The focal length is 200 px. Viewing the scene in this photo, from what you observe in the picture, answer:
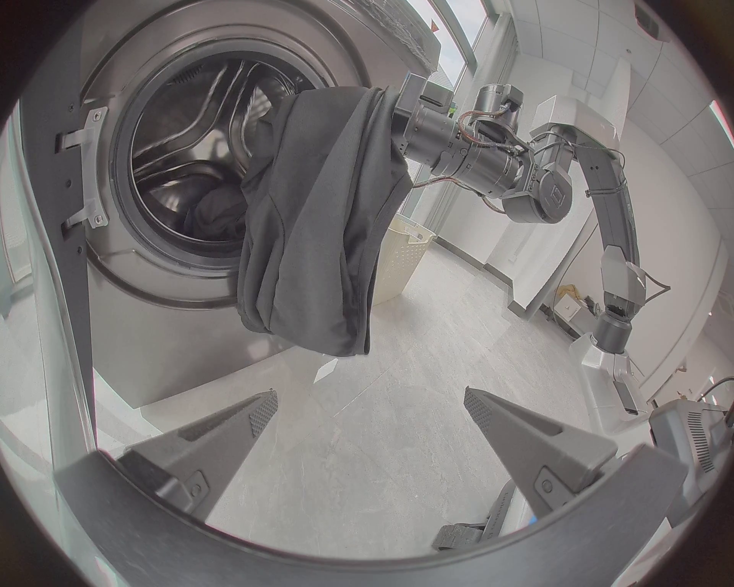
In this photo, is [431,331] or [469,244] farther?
[469,244]

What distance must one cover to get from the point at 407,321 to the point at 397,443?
1.708 feet

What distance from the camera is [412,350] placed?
28.56 inches

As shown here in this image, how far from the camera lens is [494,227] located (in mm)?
1974

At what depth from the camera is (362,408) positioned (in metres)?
0.477

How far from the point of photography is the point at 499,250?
87.80 inches

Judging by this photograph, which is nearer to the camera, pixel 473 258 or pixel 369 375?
pixel 369 375

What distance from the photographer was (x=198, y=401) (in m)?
0.326

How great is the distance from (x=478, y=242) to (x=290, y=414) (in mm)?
2468

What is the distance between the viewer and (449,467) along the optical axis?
0.392 m

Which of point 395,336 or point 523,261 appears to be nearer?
point 395,336

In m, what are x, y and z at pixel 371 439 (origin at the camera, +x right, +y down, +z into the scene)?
(0.013, 0.358, 0.414)

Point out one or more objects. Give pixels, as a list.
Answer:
- hanging cloth (313, 229)

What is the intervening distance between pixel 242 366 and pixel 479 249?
98.45 inches

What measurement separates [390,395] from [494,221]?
227.6 centimetres

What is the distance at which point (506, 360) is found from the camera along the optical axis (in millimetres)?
880

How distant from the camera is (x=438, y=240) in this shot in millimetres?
2438

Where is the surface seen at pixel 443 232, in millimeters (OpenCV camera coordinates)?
(981, -766, 2366)
